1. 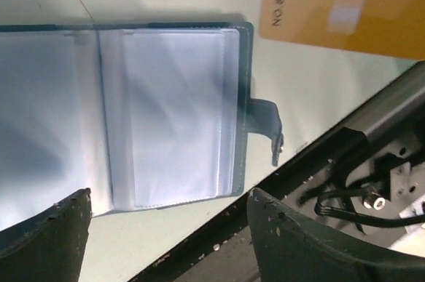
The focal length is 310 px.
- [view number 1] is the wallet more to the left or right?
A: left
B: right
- A
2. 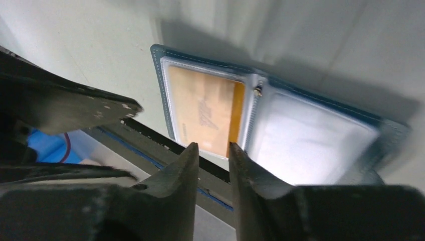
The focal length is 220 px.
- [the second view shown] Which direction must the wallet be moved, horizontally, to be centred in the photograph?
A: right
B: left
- B
